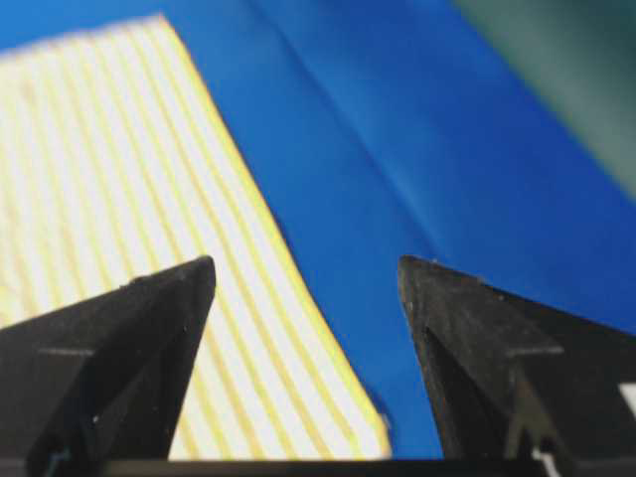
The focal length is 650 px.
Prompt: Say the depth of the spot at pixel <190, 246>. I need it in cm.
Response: 37.6 centimeters

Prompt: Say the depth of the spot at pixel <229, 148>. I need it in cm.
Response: 42.1 centimeters

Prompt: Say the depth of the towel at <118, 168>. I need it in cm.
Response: 41.3 centimeters

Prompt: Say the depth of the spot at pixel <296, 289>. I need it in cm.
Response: 35.8 centimeters

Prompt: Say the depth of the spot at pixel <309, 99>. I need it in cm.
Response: 44.7 centimeters

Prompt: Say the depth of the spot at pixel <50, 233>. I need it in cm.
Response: 38.5 centimeters

